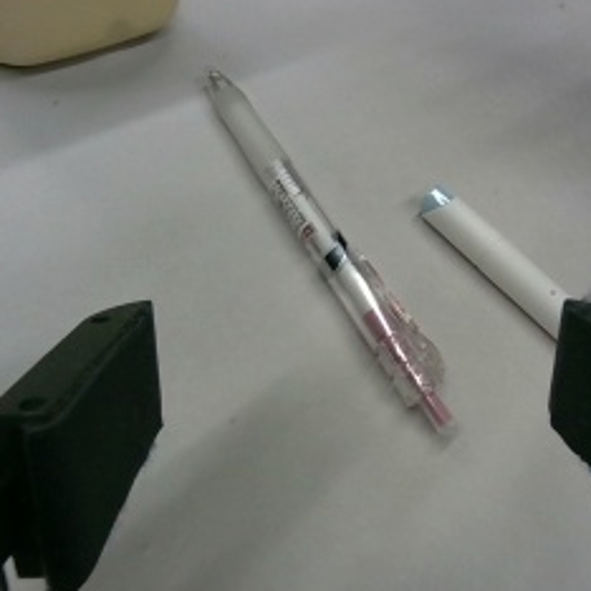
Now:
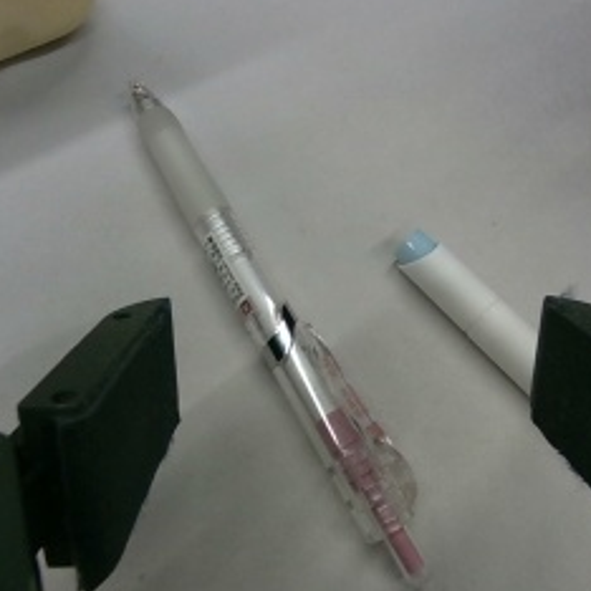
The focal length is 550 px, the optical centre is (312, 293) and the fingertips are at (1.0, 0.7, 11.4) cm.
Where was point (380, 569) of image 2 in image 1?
[417, 427]
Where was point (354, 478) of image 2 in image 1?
[397, 353]
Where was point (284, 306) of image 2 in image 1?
[337, 232]
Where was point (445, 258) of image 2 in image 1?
[460, 207]
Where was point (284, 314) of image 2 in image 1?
[337, 237]
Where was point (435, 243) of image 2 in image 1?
[451, 196]
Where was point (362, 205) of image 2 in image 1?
[391, 171]
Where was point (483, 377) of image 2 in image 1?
[491, 299]
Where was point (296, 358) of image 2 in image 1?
[349, 266]
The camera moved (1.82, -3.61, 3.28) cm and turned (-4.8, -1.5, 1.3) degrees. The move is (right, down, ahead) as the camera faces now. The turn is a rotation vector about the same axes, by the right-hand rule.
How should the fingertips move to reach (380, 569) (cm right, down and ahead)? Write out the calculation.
Match in image 1: (417, 427)
Lens distortion: small
Without the rotation = (417, 427) rotated by (4.8, 1.5, -1.3) degrees = (433, 377)
Parallax in y = 377 - 569 = -192 px
Pixels from centre = 377 - 293 = 84 px
Depth = (focal length * move down - pixels from centre * move ahead) / parallax = (550 * (-3.61) - 84 * 3.28) / (-192) = (-1985.5 - 275.52) / (-192) = -2261.02 / (-192) = 11.8 cm
Right of the camera = (x - centre x) * depth / focal length = (380 - 312) * 11.8 / 550 = 1.5 cm
Down from the camera = (y - centre y) * depth / focal length = (569 - 293) * 11.8 / 550 = 5.9 cm
From the fingertips = (right, down, depth) - fingertips = (1.5, 5.9, 11.8) - (1.0, 0.7, 11.4) = (0.5, 5.2, 0.4) cm
Between the fingers? no
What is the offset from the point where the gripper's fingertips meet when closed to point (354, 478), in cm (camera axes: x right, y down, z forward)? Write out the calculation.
Match in image 1: (397, 353)
Lens distortion: small
Without the rotation = (397, 353) rotated by (4.8, 1.5, -1.3) degrees = (412, 305)
Parallax in y = 305 - 478 = -173 px
Pixels from centre = 305 - 293 = 12 px
Depth = (focal length * move down - pixels from centre * move ahead) / parallax = (550 * (-3.61) - 12 * 3.28) / (-173) = (-1985.5 - 39.36) / (-173) = -2024.86 / (-173) = 11.7 cm
Right of the camera = (x - centre x) * depth / focal length = (354 - 312) * 11.7 / 550 = 0.9 cm
Down from the camera = (y - centre y) * depth / focal length = (478 - 293) * 11.7 / 550 = 3.9 cm
From the fingertips = (right, down, depth) - fingertips = (0.9, 3.9, 11.7) - (1.0, 0.7, 11.4) = (-0.1, 3.2, 0.3) cm
Between the fingers? no
